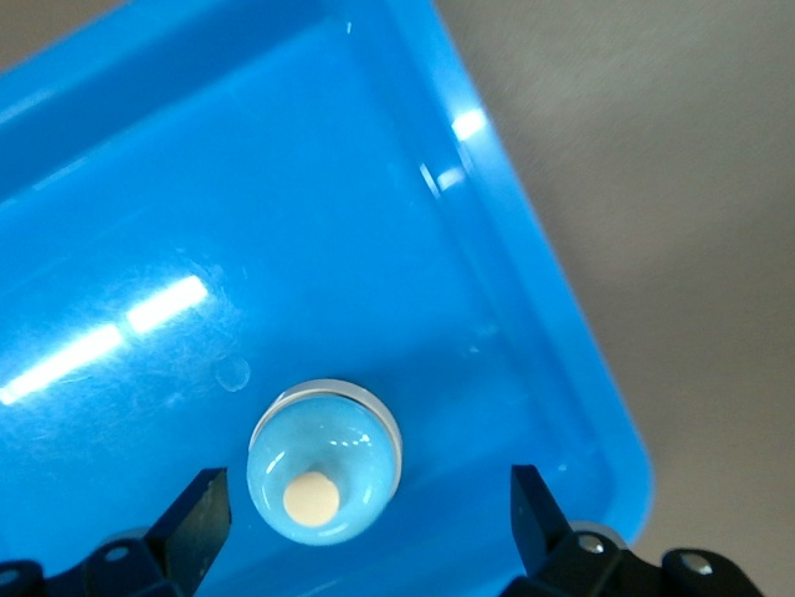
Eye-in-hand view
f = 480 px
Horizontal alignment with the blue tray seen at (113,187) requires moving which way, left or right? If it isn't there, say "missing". The blue tray seen at (113,187) is positioned to the gripper's left.
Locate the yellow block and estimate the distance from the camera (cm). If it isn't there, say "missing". missing
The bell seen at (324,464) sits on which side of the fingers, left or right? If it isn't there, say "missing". From the hand's current position, the bell seen at (324,464) is to the left.
